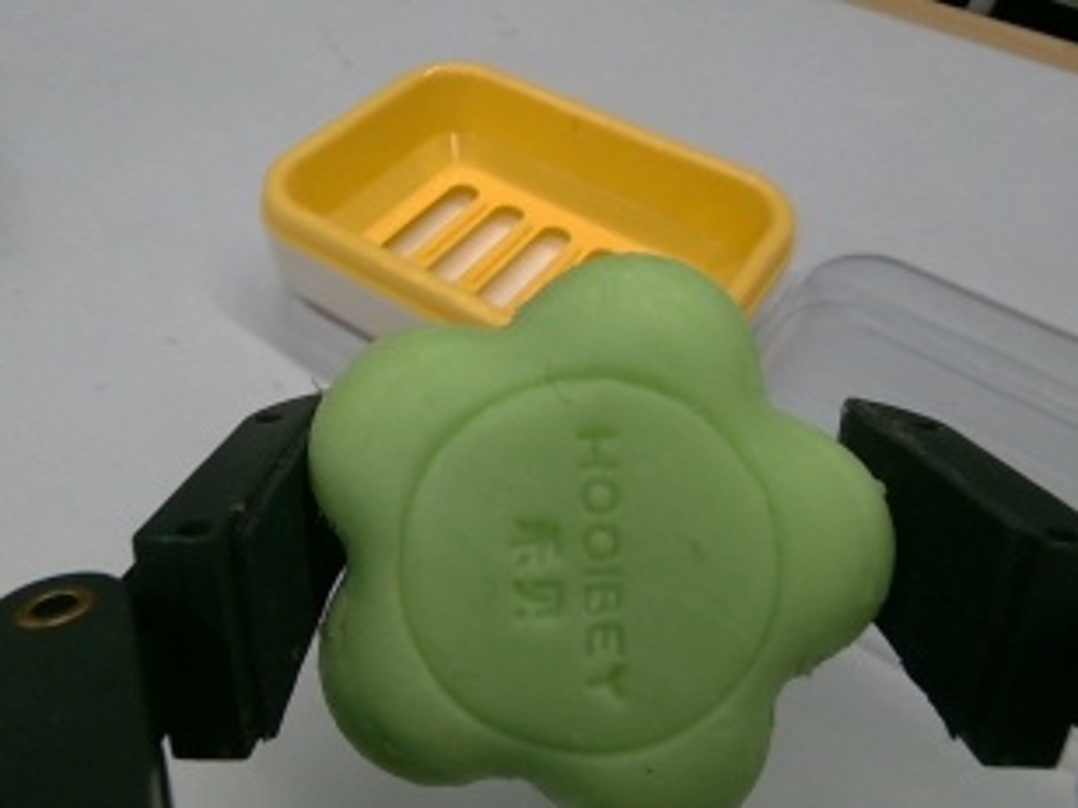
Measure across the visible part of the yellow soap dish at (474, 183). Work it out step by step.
Physical size ≈ 13.3 cm
Edge pixels: (264, 209), (756, 176)
Size in pixels = √((756 - 264)² + (209 - 176)²) = 493 px
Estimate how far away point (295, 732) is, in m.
0.16
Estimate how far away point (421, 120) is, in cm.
24.2
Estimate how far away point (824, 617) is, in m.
0.07
